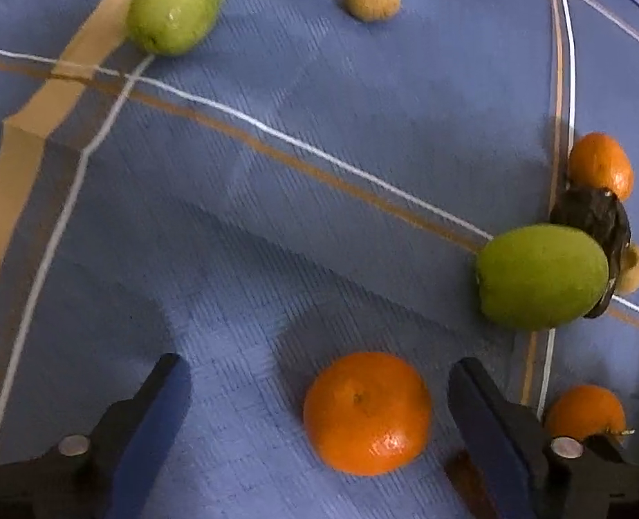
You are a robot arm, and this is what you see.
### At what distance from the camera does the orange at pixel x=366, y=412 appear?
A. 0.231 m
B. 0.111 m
B

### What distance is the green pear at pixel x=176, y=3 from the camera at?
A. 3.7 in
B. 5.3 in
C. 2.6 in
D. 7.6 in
B

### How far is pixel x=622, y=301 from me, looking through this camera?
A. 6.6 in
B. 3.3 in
A

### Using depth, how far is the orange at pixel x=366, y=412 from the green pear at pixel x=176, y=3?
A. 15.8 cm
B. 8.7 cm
A

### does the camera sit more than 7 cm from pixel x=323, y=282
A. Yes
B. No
A

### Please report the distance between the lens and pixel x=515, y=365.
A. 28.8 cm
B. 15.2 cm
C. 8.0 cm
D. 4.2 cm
B

